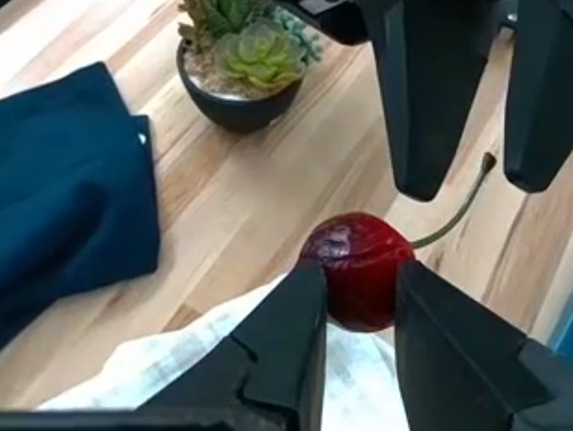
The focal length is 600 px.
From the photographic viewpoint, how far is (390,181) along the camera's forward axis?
0.486 meters

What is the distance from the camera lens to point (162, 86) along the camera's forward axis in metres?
0.526

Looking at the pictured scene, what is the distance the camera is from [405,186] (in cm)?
14.5

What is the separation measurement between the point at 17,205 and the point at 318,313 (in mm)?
409

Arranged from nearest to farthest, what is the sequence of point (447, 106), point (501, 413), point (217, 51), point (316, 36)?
point (501, 413)
point (447, 106)
point (217, 51)
point (316, 36)

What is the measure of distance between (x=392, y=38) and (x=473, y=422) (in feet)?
0.361

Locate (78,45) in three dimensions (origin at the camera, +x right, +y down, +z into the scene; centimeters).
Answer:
(-18.8, -15.4, 54.5)

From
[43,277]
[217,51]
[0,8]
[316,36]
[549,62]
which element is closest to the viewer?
[549,62]

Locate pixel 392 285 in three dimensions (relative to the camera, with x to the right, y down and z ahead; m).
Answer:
(0.019, 0.012, 0.106)

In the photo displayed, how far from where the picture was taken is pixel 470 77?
0.537 feet

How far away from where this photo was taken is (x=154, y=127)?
50.4 cm

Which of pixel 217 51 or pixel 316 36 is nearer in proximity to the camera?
pixel 217 51

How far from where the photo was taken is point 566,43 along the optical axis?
0.118 m

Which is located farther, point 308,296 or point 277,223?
point 277,223

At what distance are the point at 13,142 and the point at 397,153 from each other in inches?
16.72

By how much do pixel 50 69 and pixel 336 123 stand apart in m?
0.255

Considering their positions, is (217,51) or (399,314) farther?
(217,51)

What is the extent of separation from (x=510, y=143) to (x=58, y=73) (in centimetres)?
48.9

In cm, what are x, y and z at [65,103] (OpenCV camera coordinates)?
(-18.6, -9.5, 51.2)

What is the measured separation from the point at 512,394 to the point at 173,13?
1.856ft

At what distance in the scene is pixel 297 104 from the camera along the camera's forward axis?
20.53 inches

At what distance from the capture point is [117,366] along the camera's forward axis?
0.383 meters

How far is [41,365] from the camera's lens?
0.408 m
